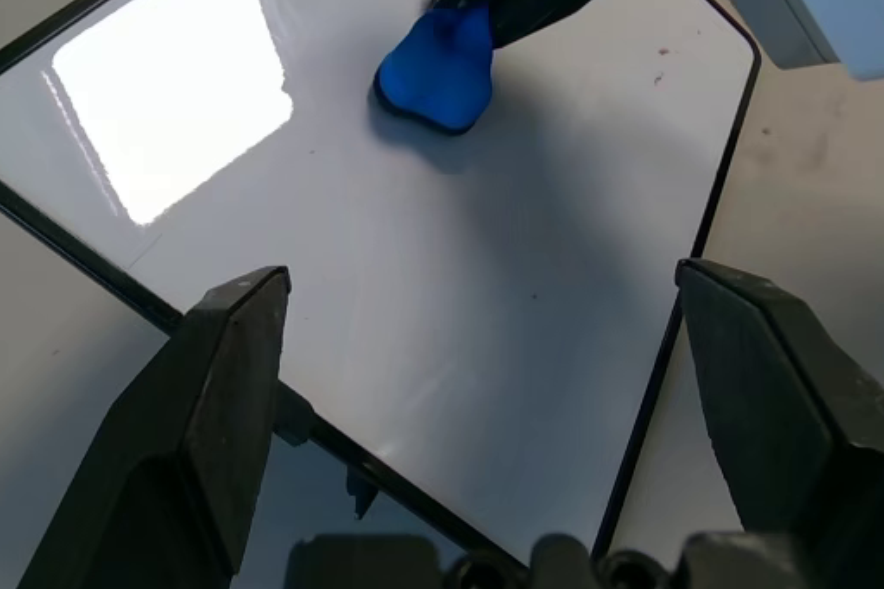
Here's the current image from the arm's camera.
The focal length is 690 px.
Please work out how wide the eraser is. A rough figure will do. Use a full sentence.
=> The eraser has a width of 38 millimetres.
Need depth of the eraser from the camera. A rough figure will do. Use a full sentence.
=> The distance between the lens and the eraser is 221 millimetres.
